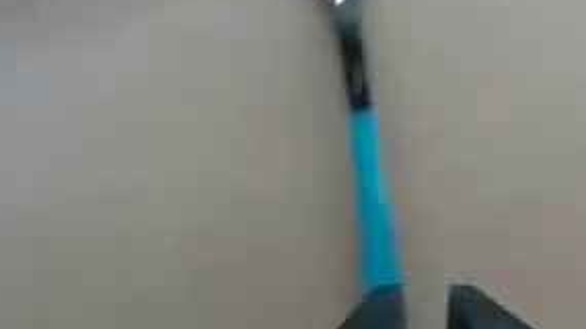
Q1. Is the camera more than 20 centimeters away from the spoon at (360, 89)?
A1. no

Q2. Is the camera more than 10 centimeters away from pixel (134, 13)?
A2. yes

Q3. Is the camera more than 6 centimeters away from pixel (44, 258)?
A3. yes

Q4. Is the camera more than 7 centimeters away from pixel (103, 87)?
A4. yes

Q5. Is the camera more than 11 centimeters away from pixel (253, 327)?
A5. yes

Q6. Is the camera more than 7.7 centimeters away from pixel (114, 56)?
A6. yes

